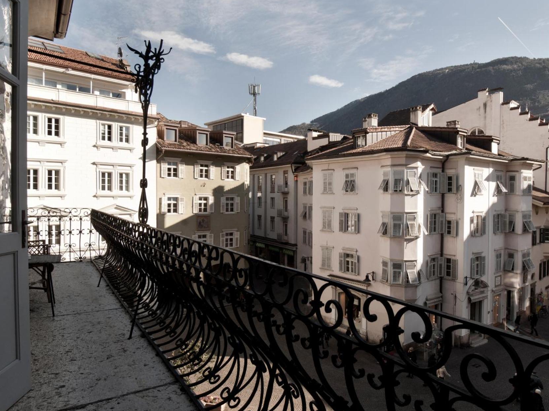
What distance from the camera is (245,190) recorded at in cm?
3332

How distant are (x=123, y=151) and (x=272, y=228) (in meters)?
18.2

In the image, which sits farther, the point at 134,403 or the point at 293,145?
the point at 293,145

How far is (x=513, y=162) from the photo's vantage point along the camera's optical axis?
82.8ft

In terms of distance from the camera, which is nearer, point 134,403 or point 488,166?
point 134,403

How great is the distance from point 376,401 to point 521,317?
20216 millimetres

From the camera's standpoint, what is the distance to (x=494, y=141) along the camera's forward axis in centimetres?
2552

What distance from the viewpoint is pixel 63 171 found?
25.1 metres

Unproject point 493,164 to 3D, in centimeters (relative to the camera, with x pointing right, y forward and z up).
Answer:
(1523, 2456, 289)

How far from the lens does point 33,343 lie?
4866mm

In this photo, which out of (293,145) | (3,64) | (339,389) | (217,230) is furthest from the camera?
(293,145)

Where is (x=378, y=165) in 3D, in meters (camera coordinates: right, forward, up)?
(6.55, 22.64, 2.54)

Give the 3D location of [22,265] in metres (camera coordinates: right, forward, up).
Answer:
(-2.29, 3.47, -0.55)

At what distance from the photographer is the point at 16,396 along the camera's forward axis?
3406 millimetres

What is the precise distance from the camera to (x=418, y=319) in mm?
22862

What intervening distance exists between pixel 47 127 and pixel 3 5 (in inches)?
995

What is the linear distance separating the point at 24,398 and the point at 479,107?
130ft

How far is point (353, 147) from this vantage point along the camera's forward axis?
26.0 m

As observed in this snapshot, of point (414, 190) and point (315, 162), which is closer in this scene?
point (414, 190)

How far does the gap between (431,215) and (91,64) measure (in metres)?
28.0

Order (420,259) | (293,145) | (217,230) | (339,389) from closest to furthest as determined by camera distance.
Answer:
(339,389), (420,259), (217,230), (293,145)

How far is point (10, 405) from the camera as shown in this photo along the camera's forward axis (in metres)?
3.31

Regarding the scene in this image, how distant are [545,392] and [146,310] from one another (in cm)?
1996
